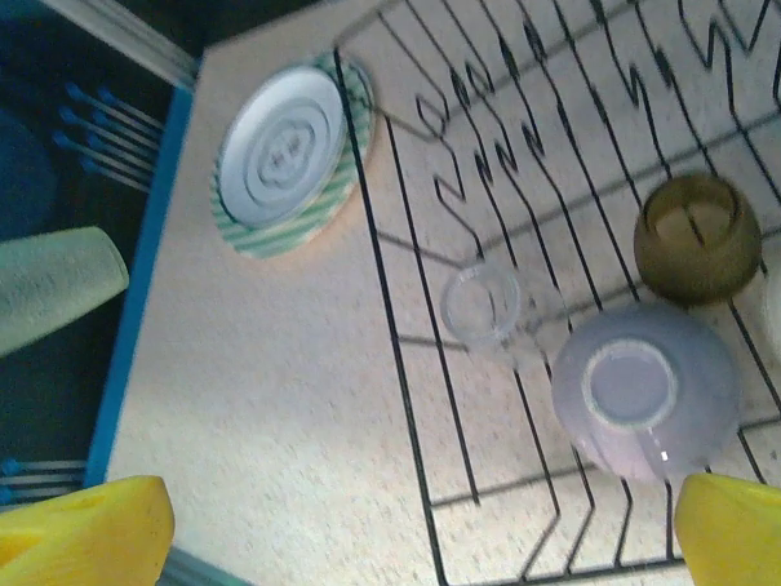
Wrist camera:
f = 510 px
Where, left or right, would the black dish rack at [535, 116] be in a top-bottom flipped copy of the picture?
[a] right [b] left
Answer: [a]
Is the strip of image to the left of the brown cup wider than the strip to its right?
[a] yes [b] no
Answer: [a]
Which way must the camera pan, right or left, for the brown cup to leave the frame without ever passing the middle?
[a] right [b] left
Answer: [b]
